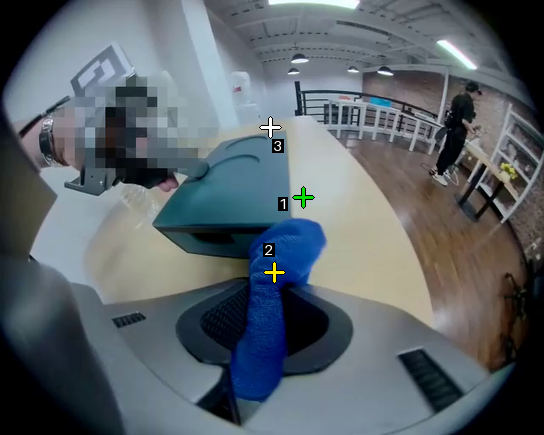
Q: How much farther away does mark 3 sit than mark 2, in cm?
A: Approximately 45.7 cm
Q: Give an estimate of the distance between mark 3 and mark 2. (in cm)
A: Approximately 66.3 cm
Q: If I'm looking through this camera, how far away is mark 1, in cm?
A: Approximately 18.9 cm
